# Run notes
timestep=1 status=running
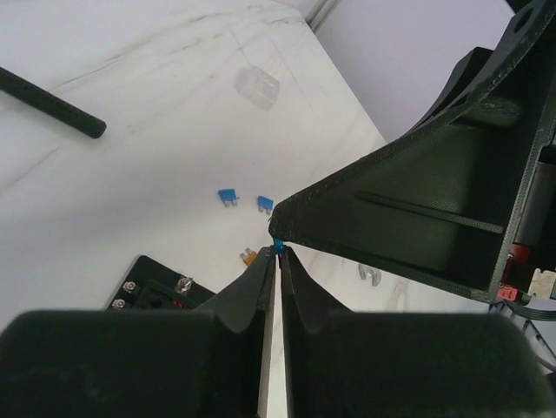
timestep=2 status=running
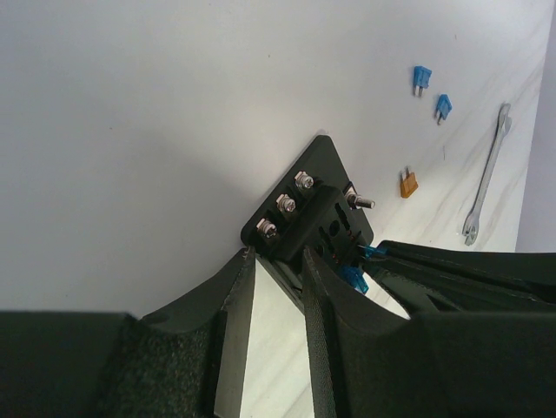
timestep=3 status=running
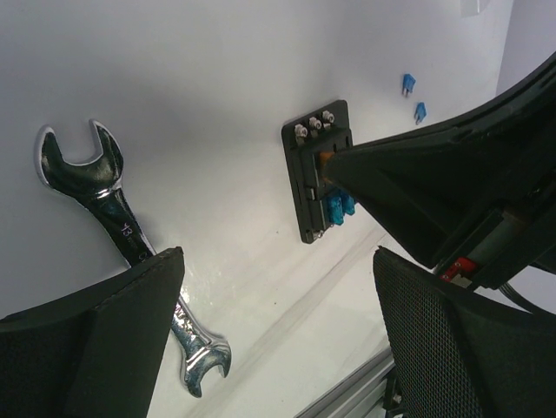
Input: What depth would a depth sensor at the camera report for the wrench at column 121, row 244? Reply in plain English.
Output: It's roughly 14.2 centimetres from the lens.
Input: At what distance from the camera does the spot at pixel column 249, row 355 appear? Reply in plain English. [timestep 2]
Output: Its depth is about 16.6 centimetres.
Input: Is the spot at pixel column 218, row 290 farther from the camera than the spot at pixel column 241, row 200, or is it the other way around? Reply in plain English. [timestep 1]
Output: The spot at pixel column 241, row 200 is further away.
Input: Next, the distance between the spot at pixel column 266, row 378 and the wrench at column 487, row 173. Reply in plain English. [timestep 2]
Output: Around 34.4 centimetres.
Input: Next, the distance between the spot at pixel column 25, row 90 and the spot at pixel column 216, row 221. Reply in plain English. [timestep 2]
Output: About 7.5 centimetres.
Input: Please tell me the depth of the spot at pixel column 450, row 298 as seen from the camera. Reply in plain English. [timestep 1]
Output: 51.8 centimetres or so.
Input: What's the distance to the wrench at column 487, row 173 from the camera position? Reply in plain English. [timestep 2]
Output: Around 38.3 centimetres.
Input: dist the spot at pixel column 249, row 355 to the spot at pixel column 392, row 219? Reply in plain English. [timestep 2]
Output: Around 14.2 centimetres.
